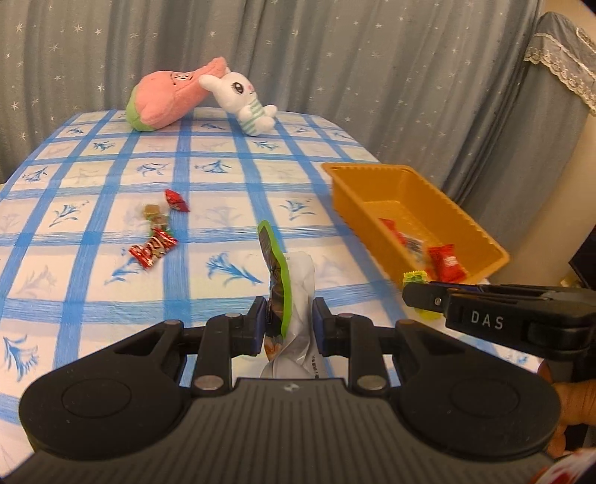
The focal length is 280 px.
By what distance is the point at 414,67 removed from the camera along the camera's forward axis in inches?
34.33

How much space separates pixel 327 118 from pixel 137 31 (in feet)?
2.27

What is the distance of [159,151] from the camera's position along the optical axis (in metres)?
0.47

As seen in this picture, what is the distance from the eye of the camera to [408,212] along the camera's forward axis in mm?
488

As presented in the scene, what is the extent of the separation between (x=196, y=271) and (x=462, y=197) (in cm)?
148.7

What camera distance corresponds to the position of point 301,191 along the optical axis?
457 millimetres

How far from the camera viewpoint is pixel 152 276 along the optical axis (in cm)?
27.0

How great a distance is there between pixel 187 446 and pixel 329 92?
977 mm

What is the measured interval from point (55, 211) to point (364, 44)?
943 mm

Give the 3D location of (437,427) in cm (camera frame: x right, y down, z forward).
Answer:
(3.0, 3.9, 4.1)

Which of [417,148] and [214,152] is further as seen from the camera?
[417,148]

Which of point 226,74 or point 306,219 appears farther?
point 226,74

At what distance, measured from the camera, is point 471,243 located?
38.2cm

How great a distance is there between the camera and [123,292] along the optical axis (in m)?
0.24

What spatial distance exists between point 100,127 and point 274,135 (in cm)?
43.1

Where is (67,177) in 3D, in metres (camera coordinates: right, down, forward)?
(-0.379, -0.100, 0.354)

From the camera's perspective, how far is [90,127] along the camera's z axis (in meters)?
0.51

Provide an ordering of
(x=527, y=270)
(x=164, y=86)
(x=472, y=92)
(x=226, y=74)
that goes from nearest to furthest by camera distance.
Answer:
(x=164, y=86)
(x=226, y=74)
(x=472, y=92)
(x=527, y=270)

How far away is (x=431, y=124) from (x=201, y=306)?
116.8cm

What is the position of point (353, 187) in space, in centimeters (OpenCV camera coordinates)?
(10.4, -7.9, 44.9)

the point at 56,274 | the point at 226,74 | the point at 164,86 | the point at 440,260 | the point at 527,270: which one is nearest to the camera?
the point at 56,274

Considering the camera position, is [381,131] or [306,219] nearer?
[306,219]

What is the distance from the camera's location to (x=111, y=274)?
255mm
